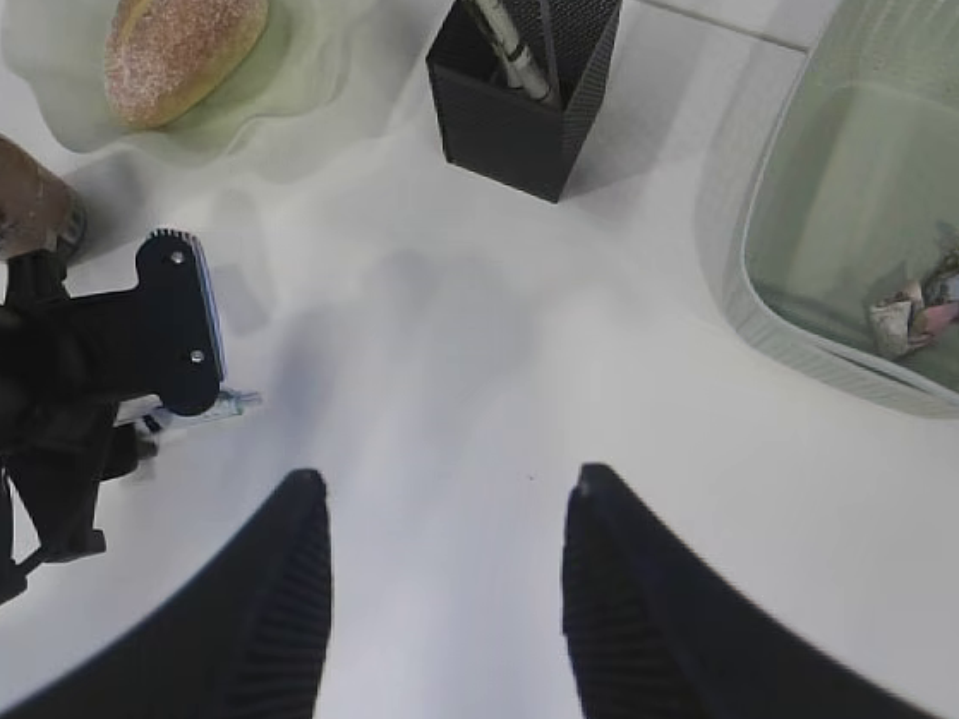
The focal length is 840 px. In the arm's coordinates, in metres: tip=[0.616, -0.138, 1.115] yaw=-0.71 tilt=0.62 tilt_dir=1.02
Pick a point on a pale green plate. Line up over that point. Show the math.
Pale green plate: at (326, 40)
Going straight down, the gripper lands at: (501, 471)
Offset right in the image ≈ -0.103 m
Offset up in the image ≈ 0.262 m
Image right, in the arm's axes = (cos(yaw), sin(yaw)) = (cos(-0.71), sin(-0.71)) = (0.758, -0.652)
Image up, in the arm's axes = (-sin(yaw), cos(yaw)) = (0.652, 0.758)
Move = offset right × image right + offset up × image up = -0.103 × (0.758, -0.652) + 0.262 × (0.652, 0.758) = (0.093, 0.266) m
Goal = tip + move = (0.616, -0.138) + (0.093, 0.266) = (0.709, 0.128) m
Distance to move = √(0.093² + 0.266²) = 0.282 m
Lined up to begin with (within 0.02 m)? 0.282 ≥ 0.02, so no
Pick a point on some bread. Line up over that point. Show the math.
Bread: at (186, 40)
Going straight down, the gripper lands at: (501, 471)
Offset right in the image ≈ -0.169 m
Offset up in the image ≈ 0.238 m
Image right, in the arm's axes = (cos(yaw), sin(yaw)) = (cos(-0.71), sin(-0.71)) = (0.758, -0.652)
Image up, in the arm's axes = (-sin(yaw), cos(yaw)) = (0.652, 0.758)
Move = offset right × image right + offset up × image up = -0.169 × (0.758, -0.652) + 0.238 × (0.652, 0.758) = (0.027, 0.291) m
Goal = tip + move = (0.616, -0.138) + (0.027, 0.291) = (0.643, 0.153) m
Distance to move = √(0.027² + 0.291²) = 0.292 m
Lined up to begin with (within 0.02 m)? 0.292 ≥ 0.02, so no
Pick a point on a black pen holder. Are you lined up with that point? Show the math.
Black pen holder: at (496, 134)
Going straight down, the gripper lands at: (501, 471)
Offset right in the image ≈ 0.002 m
Offset up in the image ≈ 0.171 m
Image right, in the arm's axes = (cos(yaw), sin(yaw)) = (cos(-0.71), sin(-0.71)) = (0.758, -0.652)
Image up, in the arm's axes = (-sin(yaw), cos(yaw)) = (0.652, 0.758)
Move = offset right × image right + offset up × image up = 0.002 × (0.758, -0.652) + 0.171 × (0.652, 0.758) = (0.113, 0.128) m
Goal = tip + move = (0.616, -0.138) + (0.113, 0.128) = (0.729, -0.010) m
Distance to move = √(0.113² + 0.128²) = 0.171 m
Lined up (within 0.02 m)? 0.171 ≥ 0.02, so no
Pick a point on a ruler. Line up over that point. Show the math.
Ruler: at (546, 21)
Going straight down, the gripper lands at: (501, 471)
Offset right in the image ≈ 0.029 m
Offset up in the image ≈ 0.225 m
Image right, in the arm's axes = (cos(yaw), sin(yaw)) = (cos(-0.71), sin(-0.71)) = (0.758, -0.652)
Image up, in the arm's axes = (-sin(yaw), cos(yaw)) = (0.652, 0.758)
Move = offset right × image right + offset up × image up = 0.029 × (0.758, -0.652) + 0.225 × (0.652, 0.758) = (0.169, 0.152) m
Goal = tip + move = (0.616, -0.138) + (0.169, 0.152) = (0.785, 0.014) m
Distance to move = √(0.169² + 0.152²) = 0.227 m
Lined up to begin with (within 0.02 m)? 0.227 ≥ 0.02, so no
